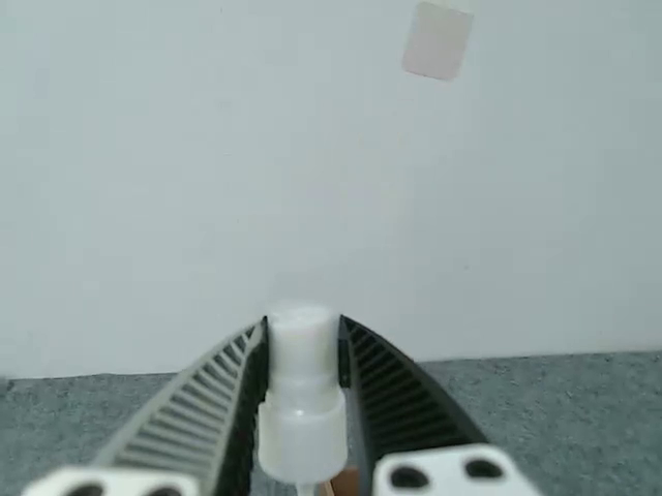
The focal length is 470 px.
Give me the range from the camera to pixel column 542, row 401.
527mm.

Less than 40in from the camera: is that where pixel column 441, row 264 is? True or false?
True.

